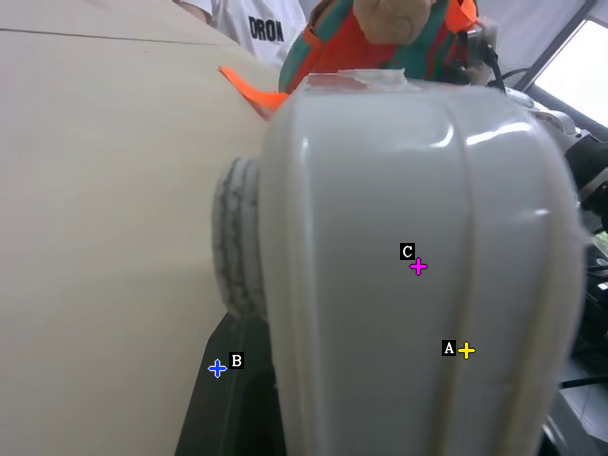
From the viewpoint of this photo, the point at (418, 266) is 5.4 cm away.
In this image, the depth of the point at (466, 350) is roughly 5.7 cm.
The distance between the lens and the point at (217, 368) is 6.3 cm.
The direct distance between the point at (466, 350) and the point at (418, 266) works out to 1.6 cm.
